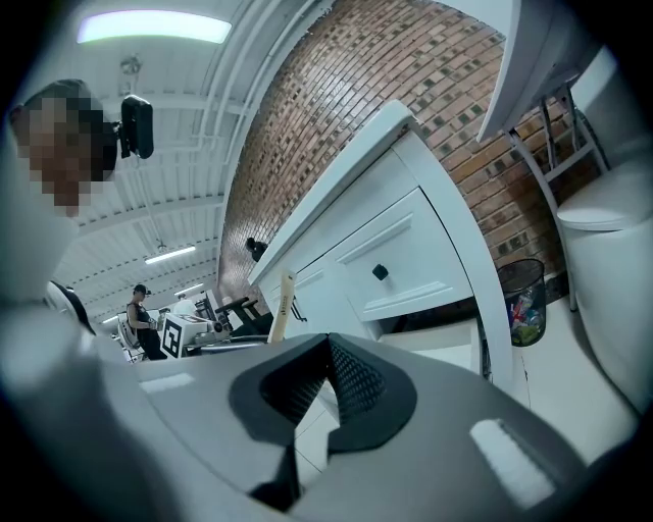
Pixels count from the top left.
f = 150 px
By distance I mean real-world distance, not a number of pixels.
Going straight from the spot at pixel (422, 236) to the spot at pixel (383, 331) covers 12.9 inches.
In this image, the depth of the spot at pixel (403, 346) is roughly 14.7 inches.
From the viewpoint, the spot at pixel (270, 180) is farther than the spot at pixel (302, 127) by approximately 16.5 inches.
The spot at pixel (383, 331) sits 17.2 inches from the camera.
